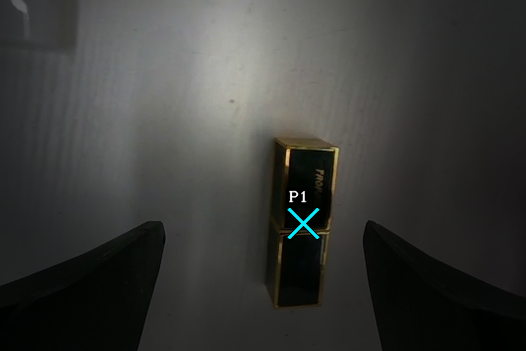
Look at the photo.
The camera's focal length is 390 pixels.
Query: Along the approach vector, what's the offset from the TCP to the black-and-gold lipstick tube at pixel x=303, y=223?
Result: about 10 mm
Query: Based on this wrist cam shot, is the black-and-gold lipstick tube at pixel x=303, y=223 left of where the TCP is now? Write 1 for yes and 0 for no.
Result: 0
